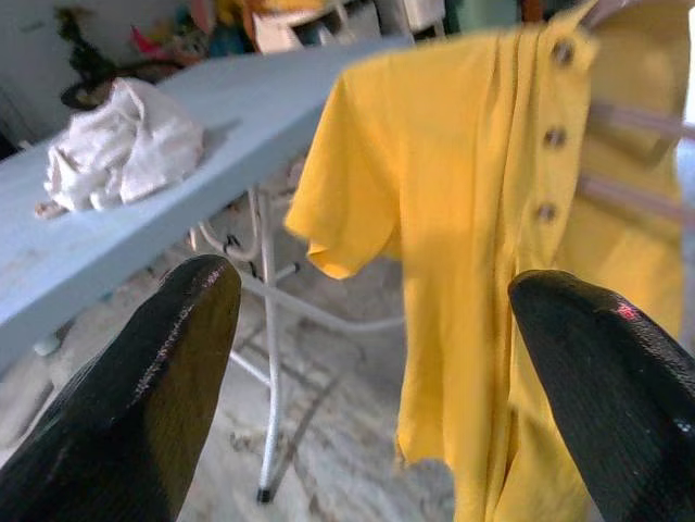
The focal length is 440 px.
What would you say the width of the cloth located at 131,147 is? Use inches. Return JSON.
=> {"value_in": 8.3}
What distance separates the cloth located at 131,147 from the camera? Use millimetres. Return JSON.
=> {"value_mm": 581}
